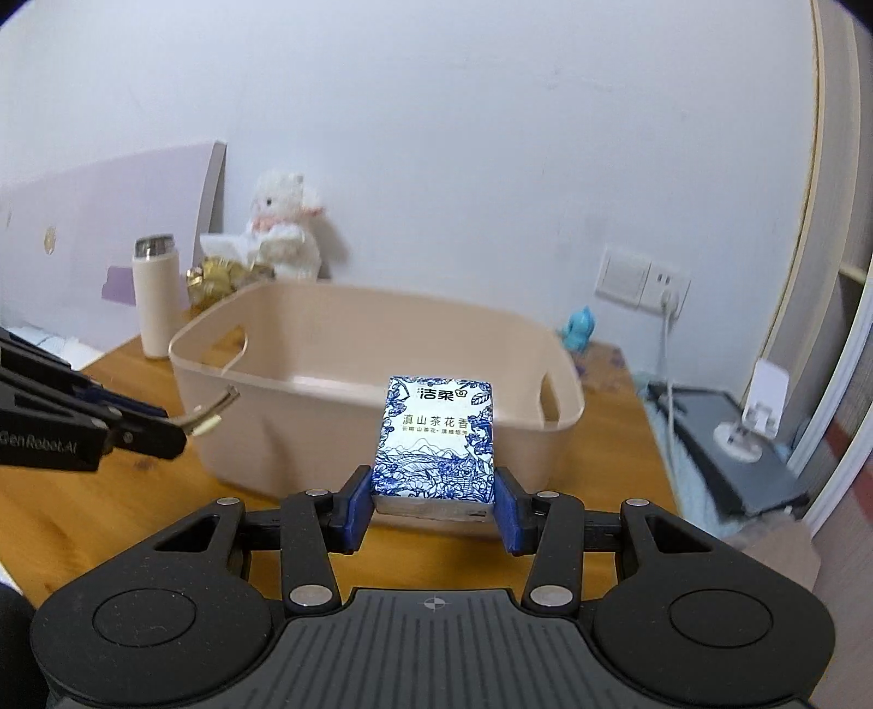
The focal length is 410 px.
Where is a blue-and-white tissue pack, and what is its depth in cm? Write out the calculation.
Pixel: (435, 454)
Edge pixels: (379, 444), (492, 452)
Size in the image = sqrt((492 - 379)^2 + (452 - 444)^2) = 113 px
Physical size: about 4.1 cm
Distance = focal length * physical size / size in the image = 410 * 4.1 / 113 = 14.9 cm
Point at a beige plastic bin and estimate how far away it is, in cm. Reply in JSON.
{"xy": [310, 372], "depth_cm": 44.4}
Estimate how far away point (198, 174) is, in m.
0.664
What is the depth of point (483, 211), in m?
0.661
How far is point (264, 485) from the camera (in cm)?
27.8
